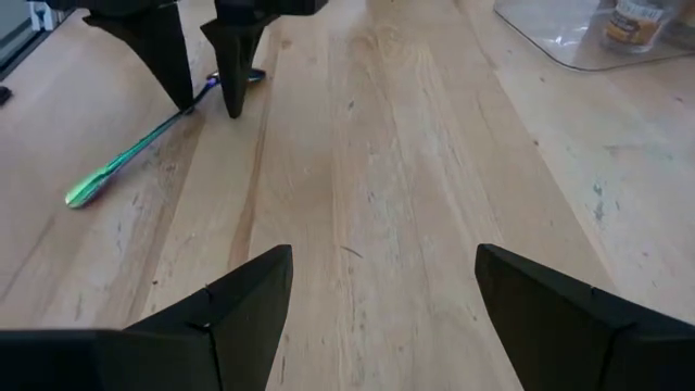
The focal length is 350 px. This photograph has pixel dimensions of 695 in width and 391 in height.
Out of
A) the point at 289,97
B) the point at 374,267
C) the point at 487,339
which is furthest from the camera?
the point at 289,97

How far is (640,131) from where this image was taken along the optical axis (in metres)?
0.249

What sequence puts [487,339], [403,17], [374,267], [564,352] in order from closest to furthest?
[564,352] < [487,339] < [374,267] < [403,17]

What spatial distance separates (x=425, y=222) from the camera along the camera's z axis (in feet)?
0.660

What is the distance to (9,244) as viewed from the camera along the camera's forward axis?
19.4 cm

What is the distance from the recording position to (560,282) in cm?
7.6

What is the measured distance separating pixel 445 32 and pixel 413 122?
14.6cm

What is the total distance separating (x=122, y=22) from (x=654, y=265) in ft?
1.072

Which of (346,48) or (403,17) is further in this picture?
(403,17)

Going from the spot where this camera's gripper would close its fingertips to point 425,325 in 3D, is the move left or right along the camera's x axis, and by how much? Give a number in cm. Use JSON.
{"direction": "right", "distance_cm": 2.5}

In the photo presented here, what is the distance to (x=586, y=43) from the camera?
12.77 inches

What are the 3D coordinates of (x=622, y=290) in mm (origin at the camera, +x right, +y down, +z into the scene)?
(137, 46, 174)

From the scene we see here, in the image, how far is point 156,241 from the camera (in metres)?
0.194

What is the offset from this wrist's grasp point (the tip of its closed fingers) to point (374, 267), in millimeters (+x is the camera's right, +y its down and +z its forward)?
(2, 18, 74)

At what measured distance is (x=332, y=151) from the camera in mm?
239

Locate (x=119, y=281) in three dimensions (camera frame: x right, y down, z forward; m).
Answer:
(-0.118, 0.043, 0.179)

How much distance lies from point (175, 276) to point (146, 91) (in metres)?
0.181

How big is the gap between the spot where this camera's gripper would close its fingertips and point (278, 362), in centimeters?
8.2

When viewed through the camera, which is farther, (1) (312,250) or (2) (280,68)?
(2) (280,68)

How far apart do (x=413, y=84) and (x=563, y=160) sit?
0.126 meters

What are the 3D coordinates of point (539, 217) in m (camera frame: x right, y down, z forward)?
(0.110, 0.011, 0.203)

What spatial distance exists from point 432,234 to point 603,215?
0.335 feet

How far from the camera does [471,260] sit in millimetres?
186

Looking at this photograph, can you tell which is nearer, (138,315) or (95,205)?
(138,315)

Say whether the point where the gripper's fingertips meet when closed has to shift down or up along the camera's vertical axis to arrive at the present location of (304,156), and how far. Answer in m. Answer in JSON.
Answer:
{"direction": "up", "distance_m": 0.046}

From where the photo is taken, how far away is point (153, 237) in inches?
7.73

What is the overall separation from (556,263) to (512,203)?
1.65 inches
